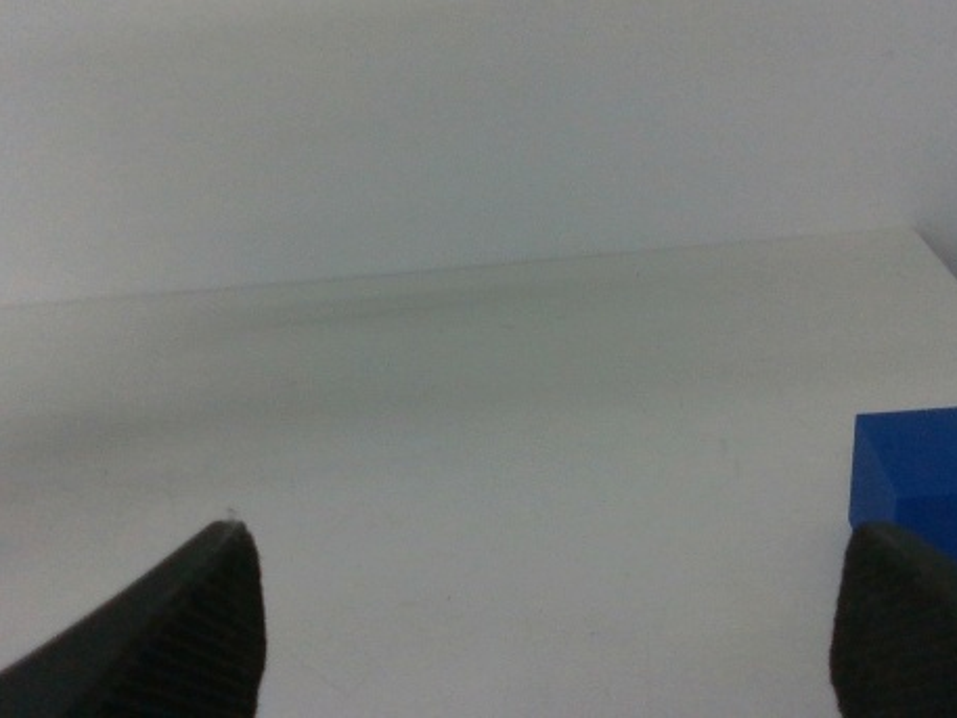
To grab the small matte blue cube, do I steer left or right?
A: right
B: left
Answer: A
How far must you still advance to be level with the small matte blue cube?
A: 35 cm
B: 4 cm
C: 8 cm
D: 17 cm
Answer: D
